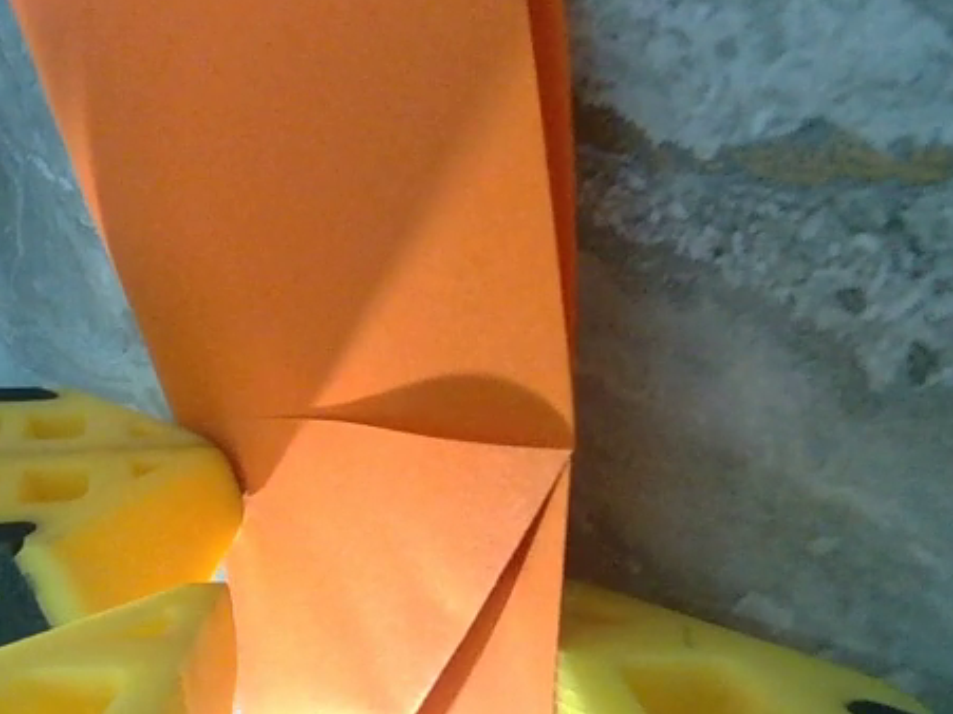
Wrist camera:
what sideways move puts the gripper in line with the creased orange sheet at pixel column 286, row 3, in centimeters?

1.0 left

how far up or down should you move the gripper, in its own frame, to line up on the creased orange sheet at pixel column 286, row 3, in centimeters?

6.3 up

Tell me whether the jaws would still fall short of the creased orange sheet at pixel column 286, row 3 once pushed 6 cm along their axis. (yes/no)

no

